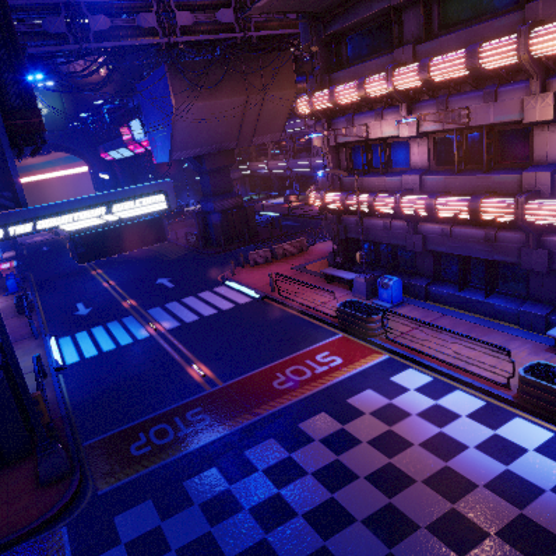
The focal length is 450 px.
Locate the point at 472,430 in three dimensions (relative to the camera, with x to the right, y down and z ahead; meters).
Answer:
(5.04, 4.01, 11.96)

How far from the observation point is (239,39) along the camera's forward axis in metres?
28.1

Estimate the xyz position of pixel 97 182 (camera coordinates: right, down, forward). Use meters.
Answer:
(-25.04, -13.12, 60.16)

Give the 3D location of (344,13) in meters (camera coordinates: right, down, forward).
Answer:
(2.71, -11.13, 19.32)

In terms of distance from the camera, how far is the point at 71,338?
2243cm

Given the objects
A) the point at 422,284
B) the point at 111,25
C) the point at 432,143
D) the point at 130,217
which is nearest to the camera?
the point at 130,217

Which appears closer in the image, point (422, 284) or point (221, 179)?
point (422, 284)

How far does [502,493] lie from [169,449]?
28.0 ft

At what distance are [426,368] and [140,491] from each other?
31.6ft

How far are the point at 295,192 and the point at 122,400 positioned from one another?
45.7m

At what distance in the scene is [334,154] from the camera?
74.0 ft

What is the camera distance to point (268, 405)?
14.3 m

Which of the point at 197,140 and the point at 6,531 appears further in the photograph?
the point at 197,140

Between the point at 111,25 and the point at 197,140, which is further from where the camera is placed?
the point at 197,140

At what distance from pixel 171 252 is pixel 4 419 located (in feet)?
88.8

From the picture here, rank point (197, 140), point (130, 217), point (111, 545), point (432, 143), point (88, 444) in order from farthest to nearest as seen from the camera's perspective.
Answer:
point (197, 140), point (432, 143), point (88, 444), point (130, 217), point (111, 545)

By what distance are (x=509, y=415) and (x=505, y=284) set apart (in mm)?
6559

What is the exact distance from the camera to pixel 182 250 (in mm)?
38631

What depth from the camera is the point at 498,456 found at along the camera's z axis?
1100 centimetres

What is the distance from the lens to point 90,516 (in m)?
10.7

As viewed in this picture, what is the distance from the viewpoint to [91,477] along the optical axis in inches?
476

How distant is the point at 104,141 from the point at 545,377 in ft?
174

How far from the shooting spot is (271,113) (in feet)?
116
